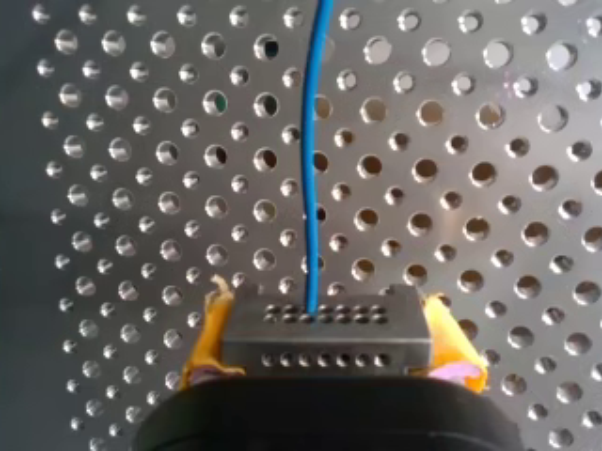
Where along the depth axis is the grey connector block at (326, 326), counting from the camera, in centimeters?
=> 12 cm
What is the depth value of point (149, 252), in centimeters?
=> 24 cm
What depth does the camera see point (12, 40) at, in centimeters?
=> 23 cm
